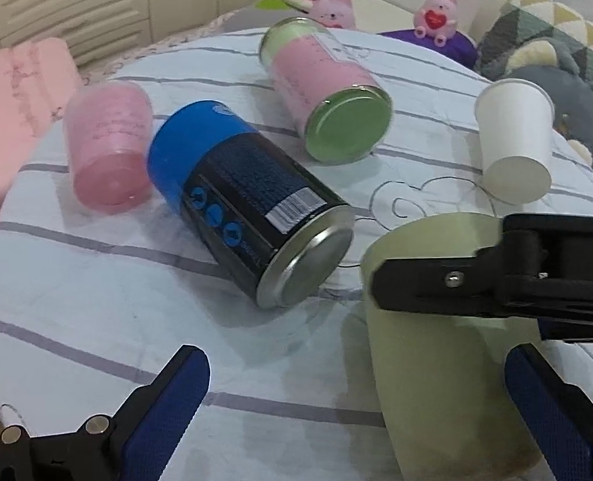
The desk seen at (258, 420) is how far from the camera?
It's about 14.7 centimeters away.
Give the depth of the spot at (80, 80) relative to the camera.
82.7 centimeters.
What's the z-distance of the spot at (126, 79) from the camera?
About 31.0 centimeters.
Compute the depth of the spot at (85, 213) in camera coordinates.
Approximately 21.1 centimeters.
Which is closer to where the photo was taken from, the spot at (531, 7) or the spot at (161, 139)?
The spot at (161, 139) is closest.
